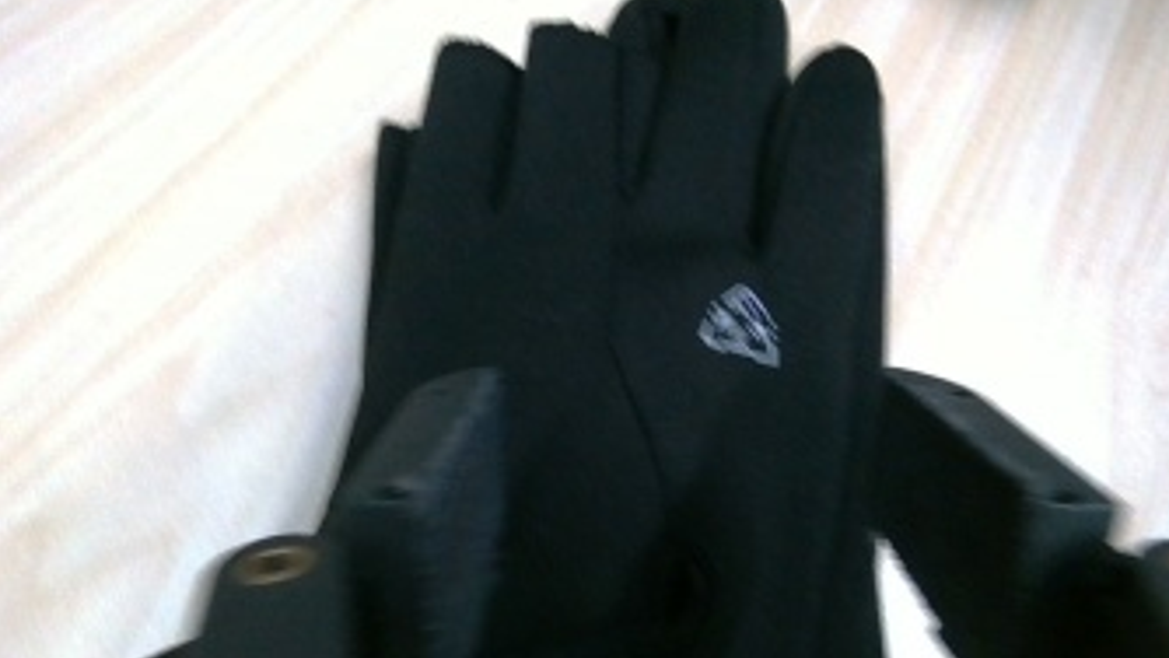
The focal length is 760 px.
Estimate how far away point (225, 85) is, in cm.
17.9
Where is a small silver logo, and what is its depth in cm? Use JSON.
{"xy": [740, 330], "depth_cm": 14.2}
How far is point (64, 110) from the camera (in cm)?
17.2
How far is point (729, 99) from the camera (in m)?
0.167
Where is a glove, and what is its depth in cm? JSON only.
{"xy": [631, 243], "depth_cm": 14.8}
